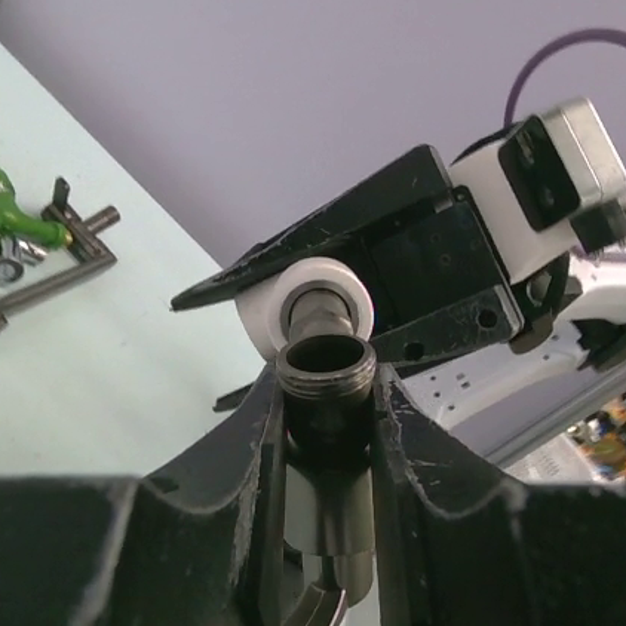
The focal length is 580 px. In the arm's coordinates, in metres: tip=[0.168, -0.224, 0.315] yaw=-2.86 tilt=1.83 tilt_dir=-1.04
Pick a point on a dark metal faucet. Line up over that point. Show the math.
Dark metal faucet: pixel (327, 389)
Going straight down, the gripper lands: below the picture
Gap right in the picture ≈ -0.011 m
Gap up in the picture ≈ -0.026 m (measured parallel to the ground, though from here the point appears above the landing spot)
Picture right, in the arm's axes = (cos(yaw), sin(yaw)) = (cos(-2.86), sin(-2.86)) = (-0.961, -0.278)
Picture up, in the arm's axes = (-sin(yaw), cos(yaw)) = (0.278, -0.961)
Move = gap right × picture right + gap up × picture up = -0.011 × (-0.961, -0.278) + (-0.026) × (0.278, -0.961) = (0.003, 0.028) m
Goal = tip + move = (0.168, -0.224) + (0.003, 0.028) = (0.171, -0.196) m
Distance to move = √(0.003² + 0.028²) = 0.028 m
Lined up before the move (within 0.02 m)? 0.028 ≥ 0.02, so no
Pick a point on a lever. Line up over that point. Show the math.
Lever: pixel (37, 285)
Going straight down, the gripper lands: below the picture
Gap right in the picture ≈ -0.090 m
Gap up in the picture ≈ 0.328 m
Picture right, in the arm's axes = (cos(yaw), sin(yaw)) = (cos(-2.86), sin(-2.86)) = (-0.961, -0.278)
Picture up, in the arm's axes = (-sin(yaw), cos(yaw)) = (0.278, -0.961)
Move = gap right × picture right + gap up × picture up = -0.090 × (-0.961, -0.278) + 0.328 × (0.278, -0.961) = (0.178, -0.290) m
Goal = tip + move = (0.168, -0.224) + (0.178, -0.290) = (0.346, -0.514) m
Distance to move = √(0.178² + (-0.290)²) = 0.340 m
Lined up before the move (within 0.02 m)? 0.340 ≥ 0.02, so no
